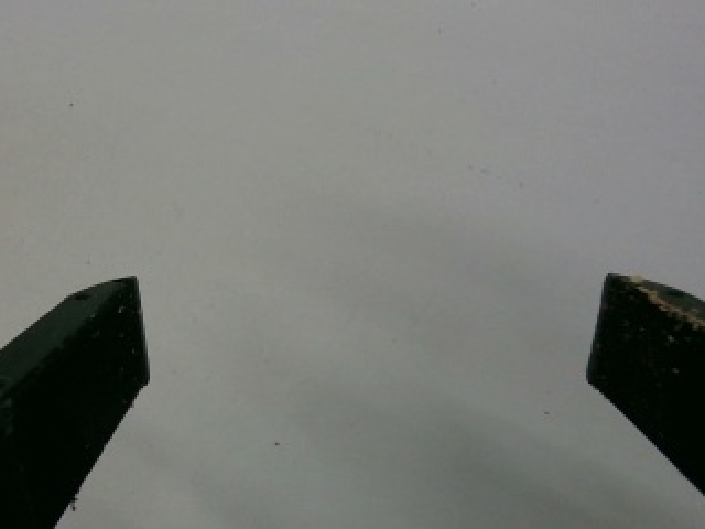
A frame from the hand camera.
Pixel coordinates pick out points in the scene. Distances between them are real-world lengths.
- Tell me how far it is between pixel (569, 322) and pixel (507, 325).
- 1.8 cm
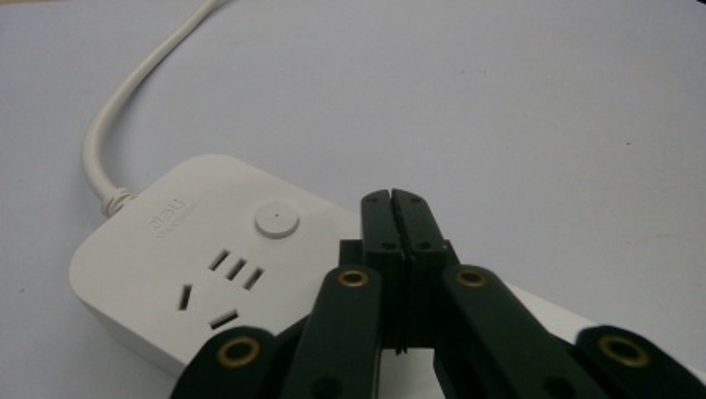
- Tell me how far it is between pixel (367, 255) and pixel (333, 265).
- 3.9 cm
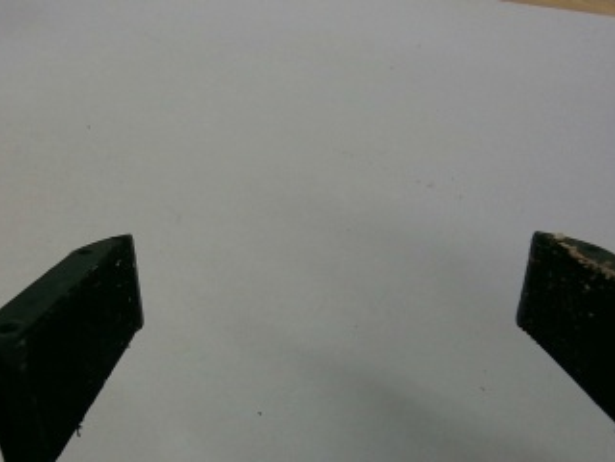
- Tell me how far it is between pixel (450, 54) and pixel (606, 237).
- 16.4 cm
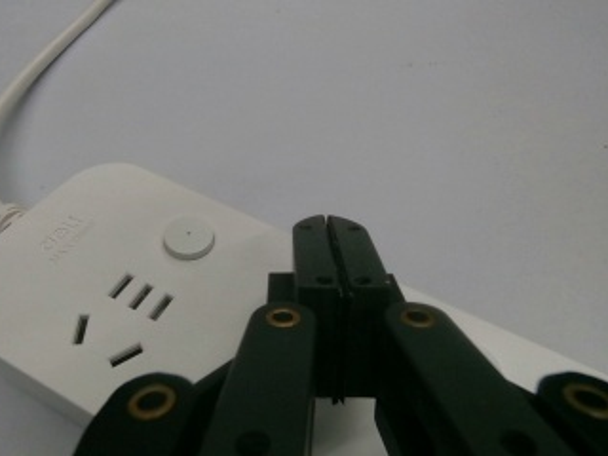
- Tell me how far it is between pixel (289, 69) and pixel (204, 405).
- 21.7 cm
